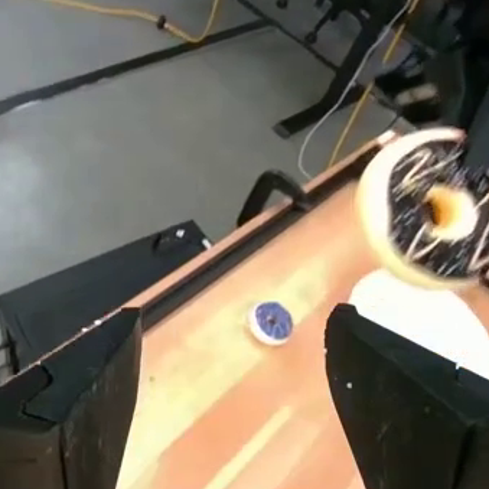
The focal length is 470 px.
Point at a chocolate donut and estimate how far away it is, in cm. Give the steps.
Pixel: (432, 211)
Opposite edges: (385, 146), (477, 277)
Apparent size = sqrt((477 - 385)^2 + (277 - 146)^2) = 160 px
True size ≈ 8.7 cm
Distance = focal length * true size / apparent size = 470 * 8.7 / 160 = 25.6 cm
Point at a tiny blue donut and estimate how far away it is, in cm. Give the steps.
Pixel: (269, 319)
Opposite edges: (271, 302), (271, 345)
Apparent size = 345 - 302 = 43 px
True size ≈ 5.0 cm
Distance = focal length * true size / apparent size = 470 * 5.0 / 43 = 54.7 cm
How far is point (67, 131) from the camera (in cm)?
182.6
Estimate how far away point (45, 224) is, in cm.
152.8
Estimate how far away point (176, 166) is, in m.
1.863
